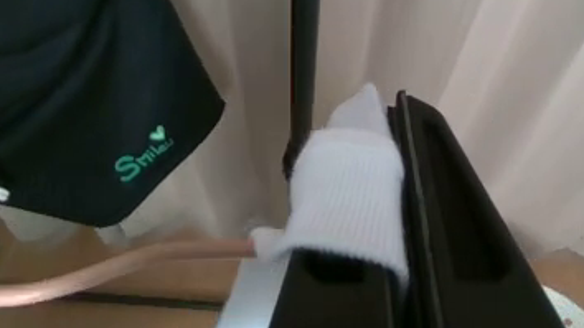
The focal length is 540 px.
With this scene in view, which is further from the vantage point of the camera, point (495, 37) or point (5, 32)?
point (495, 37)

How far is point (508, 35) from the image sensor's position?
65.4cm

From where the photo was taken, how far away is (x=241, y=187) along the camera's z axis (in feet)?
3.90

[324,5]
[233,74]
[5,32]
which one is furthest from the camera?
[233,74]

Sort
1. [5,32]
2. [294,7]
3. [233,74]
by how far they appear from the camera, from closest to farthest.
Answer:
1. [294,7]
2. [5,32]
3. [233,74]

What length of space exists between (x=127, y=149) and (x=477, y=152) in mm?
571

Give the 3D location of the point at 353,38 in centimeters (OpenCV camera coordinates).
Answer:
(8.6, -16.9, 70.3)

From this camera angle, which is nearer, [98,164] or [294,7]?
[294,7]

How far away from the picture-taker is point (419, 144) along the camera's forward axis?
0.11 metres

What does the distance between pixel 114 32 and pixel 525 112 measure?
1.955 feet

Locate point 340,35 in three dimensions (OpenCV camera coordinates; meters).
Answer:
(0.067, -0.171, 0.695)

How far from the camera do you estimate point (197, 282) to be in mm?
1262

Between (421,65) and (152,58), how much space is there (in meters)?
0.36

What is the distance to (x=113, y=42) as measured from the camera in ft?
1.84

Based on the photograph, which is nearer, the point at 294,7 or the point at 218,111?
the point at 294,7

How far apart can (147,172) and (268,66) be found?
0.788 ft

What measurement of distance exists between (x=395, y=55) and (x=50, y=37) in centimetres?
43.0

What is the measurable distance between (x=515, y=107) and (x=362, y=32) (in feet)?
0.93

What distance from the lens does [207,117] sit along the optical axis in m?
0.73

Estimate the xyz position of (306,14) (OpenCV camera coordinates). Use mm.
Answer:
(11, -100, 350)

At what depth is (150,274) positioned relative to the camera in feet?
4.13

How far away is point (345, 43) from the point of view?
2.340 feet

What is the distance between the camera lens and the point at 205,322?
1209mm
